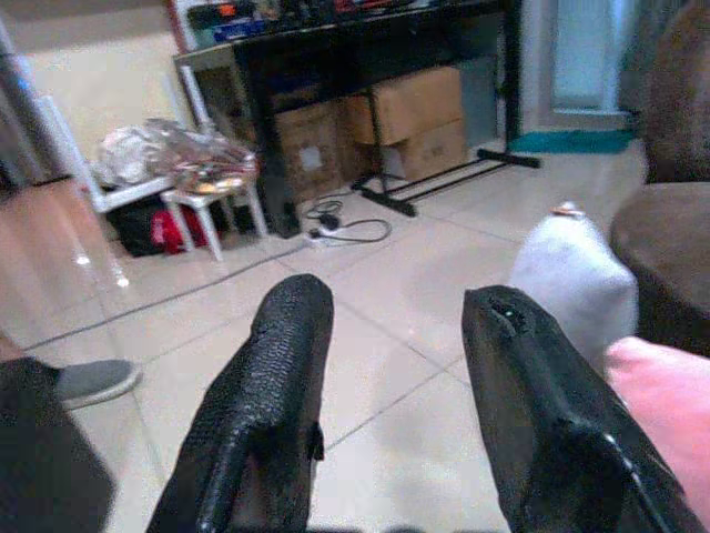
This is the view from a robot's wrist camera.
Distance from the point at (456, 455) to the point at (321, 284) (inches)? 31
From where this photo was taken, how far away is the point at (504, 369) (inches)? 3
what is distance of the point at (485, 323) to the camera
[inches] 3
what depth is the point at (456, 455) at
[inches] 31
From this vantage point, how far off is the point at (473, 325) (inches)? 4
